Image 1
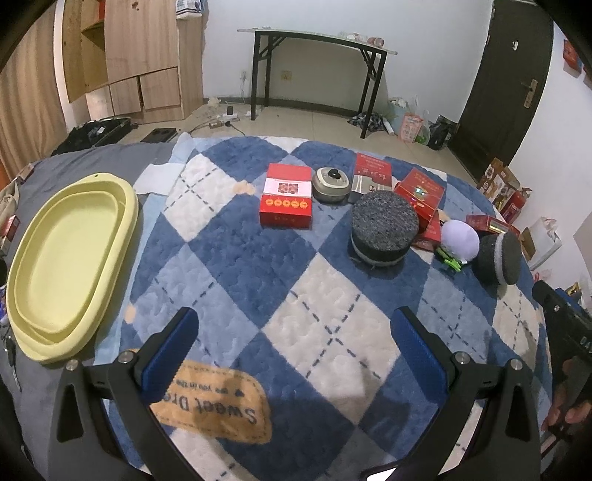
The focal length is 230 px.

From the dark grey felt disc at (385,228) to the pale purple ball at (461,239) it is 132 millimetres.
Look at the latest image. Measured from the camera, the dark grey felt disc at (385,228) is 190 millimetres away.
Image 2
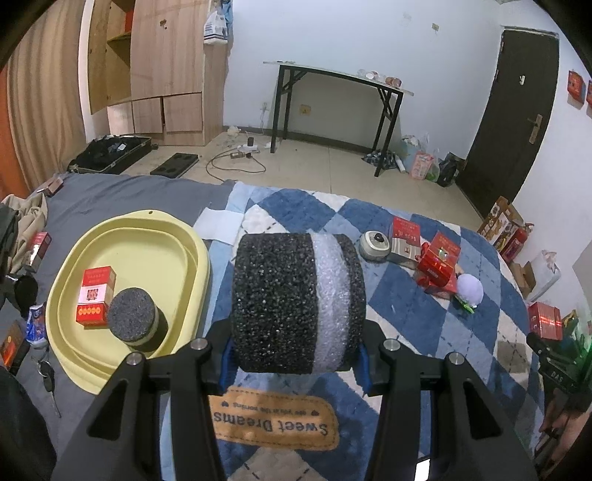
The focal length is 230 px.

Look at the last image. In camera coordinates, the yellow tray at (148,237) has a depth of 305 millimetres.
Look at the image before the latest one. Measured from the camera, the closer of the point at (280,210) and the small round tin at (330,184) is the point at (280,210).
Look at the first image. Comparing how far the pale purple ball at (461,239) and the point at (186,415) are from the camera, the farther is the pale purple ball at (461,239).
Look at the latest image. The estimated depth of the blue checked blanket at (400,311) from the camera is 282 millimetres.
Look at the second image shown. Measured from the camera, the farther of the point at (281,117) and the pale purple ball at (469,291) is the point at (281,117).
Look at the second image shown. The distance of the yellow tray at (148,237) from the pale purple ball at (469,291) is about 516 millimetres.
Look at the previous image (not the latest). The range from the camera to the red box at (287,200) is 235 millimetres.
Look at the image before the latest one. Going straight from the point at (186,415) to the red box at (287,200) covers 231 millimetres.
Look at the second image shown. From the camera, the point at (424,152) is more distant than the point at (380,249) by 1343 millimetres.
